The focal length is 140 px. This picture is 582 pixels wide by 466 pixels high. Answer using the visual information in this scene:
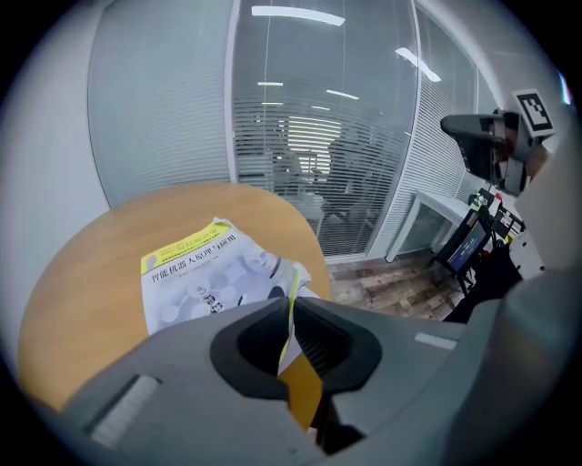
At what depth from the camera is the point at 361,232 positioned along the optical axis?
105.5cm

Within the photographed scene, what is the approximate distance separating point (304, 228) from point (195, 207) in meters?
0.322

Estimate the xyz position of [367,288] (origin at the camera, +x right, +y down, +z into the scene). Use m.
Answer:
(0.625, 0.458, 0.978)

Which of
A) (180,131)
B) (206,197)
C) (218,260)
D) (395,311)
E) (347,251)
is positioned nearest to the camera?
(218,260)

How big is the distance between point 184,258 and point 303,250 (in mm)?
203

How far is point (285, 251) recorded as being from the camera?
0.238 metres

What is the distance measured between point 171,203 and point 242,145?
1.423ft

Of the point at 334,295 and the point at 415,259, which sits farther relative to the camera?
the point at 415,259

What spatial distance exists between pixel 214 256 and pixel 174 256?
7.8cm

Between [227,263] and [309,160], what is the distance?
0.692m

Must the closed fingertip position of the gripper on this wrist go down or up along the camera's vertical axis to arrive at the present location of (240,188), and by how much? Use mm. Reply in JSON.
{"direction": "up", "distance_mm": 218}

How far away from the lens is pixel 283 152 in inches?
25.56

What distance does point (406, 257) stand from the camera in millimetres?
1273

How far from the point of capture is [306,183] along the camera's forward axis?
76.5 cm

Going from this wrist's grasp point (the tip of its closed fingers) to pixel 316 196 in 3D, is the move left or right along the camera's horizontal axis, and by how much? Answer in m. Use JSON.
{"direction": "right", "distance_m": 0.148}

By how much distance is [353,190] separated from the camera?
0.828 m

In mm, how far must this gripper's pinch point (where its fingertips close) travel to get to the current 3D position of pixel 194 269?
160

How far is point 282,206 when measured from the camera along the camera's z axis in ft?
1.280

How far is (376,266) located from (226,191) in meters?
1.354

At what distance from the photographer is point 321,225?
957mm

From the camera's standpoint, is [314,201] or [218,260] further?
[314,201]

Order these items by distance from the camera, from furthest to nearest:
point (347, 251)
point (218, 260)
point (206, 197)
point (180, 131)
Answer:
point (347, 251)
point (180, 131)
point (206, 197)
point (218, 260)

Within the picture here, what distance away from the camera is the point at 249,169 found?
674 millimetres

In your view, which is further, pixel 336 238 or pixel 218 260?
pixel 336 238

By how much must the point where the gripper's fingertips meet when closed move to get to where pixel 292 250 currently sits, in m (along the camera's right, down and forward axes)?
(-0.005, -0.019, 0.131)

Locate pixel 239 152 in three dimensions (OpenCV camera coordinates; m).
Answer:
(-0.257, -0.400, 0.614)

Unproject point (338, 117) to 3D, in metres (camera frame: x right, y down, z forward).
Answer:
(0.250, -0.590, 0.569)
